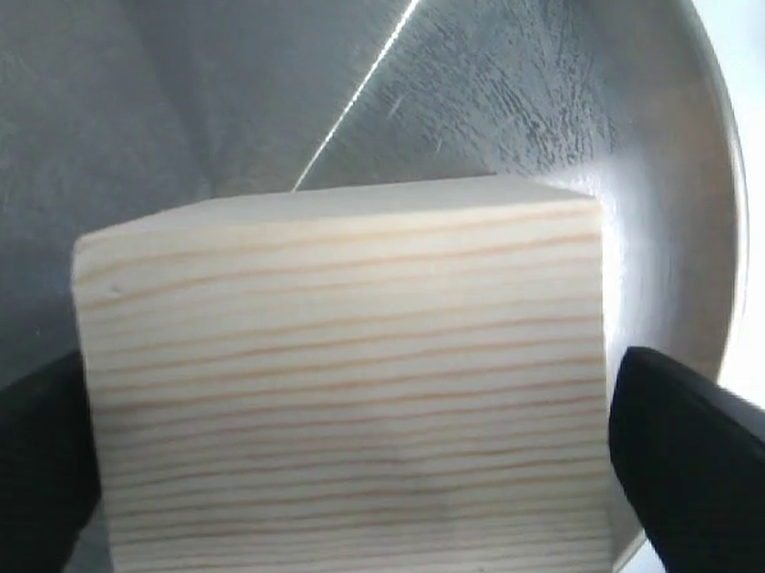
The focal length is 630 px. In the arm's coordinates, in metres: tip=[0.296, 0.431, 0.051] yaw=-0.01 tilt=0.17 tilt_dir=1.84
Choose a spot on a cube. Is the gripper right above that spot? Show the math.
Cube: at (349, 402)
Going straight down, the gripper lands at: (368, 423)
Gap right in the image: about -0.003 m
Gap up in the image: about 0.017 m
Image right, in the arm's axes = (cos(yaw), sin(yaw)) = (cos(-0.01), sin(-0.01)) = (1.000, -0.010)
Image up, in the arm's axes = (-sin(yaw), cos(yaw)) = (0.010, 1.000)
Move = gap right * image right + gap up * image up = -0.003 * (1.000, -0.010) + 0.017 * (0.010, 1.000) = (-0.003, 0.017) m
Target = tip + move = (0.296, 0.431) + (-0.003, 0.017) = (0.293, 0.448) m
Length of the move = sqrt((-0.003)^2 + 0.017^2) = 0.017 m
Lined up (within 0.02 m)? 0.017 < 0.02, so yes
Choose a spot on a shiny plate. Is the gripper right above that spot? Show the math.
Shiny plate: at (145, 94)
Going straight down, the gripper lands at: (368, 423)
Gap right in the image: about -0.063 m
Gap up in the image: about 0.061 m
Image right, in the arm's axes = (cos(yaw), sin(yaw)) = (cos(-0.01), sin(-0.01)) = (1.000, -0.010)
Image up, in the arm's axes = (-sin(yaw), cos(yaw)) = (0.010, 1.000)
Move = gap right * image right + gap up * image up = -0.063 * (1.000, -0.010) + 0.061 * (0.010, 1.000) = (-0.062, 0.062) m
Target = tip + move = (0.296, 0.431) + (-0.062, 0.062) = (0.234, 0.493) m
Length of the move = sqrt((-0.062)^2 + 0.062^2) = 0.088 m
Lined up (within 0.02 m)? 0.088 >= 0.02, so no
